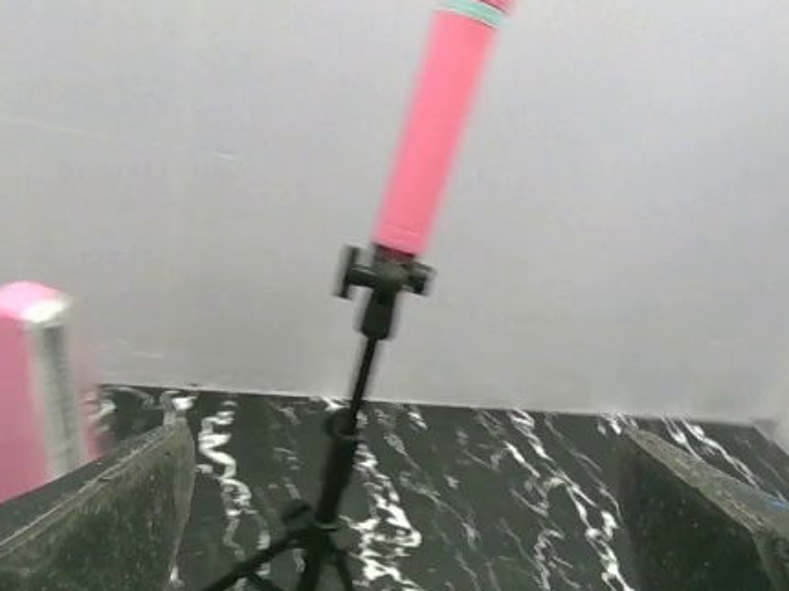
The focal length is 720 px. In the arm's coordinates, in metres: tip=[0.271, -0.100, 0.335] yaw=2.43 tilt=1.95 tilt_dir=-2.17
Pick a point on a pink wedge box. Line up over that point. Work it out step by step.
Pink wedge box: at (6, 401)
Going straight down, the gripper lands: below the image
Error right in the image ~ -0.185 m
Error up in the image ~ 0.226 m
Image right, in the arm's axes = (cos(yaw), sin(yaw)) = (cos(2.43), sin(2.43)) = (-0.757, 0.653)
Image up, in the arm's axes = (-sin(yaw), cos(yaw)) = (-0.653, -0.757)
Move = error right * image right + error up * image up = -0.185 * (-0.757, 0.653) + 0.226 * (-0.653, -0.757) = (-0.008, -0.292) m
New position = tip + move = (0.271, -0.100) + (-0.008, -0.292) = (0.263, -0.392) m
Length of the move = sqrt((-0.008)**2 + (-0.292)**2) = 0.292 m
Lined up before moving (within 0.02 m)? 0.292 >= 0.02, so no
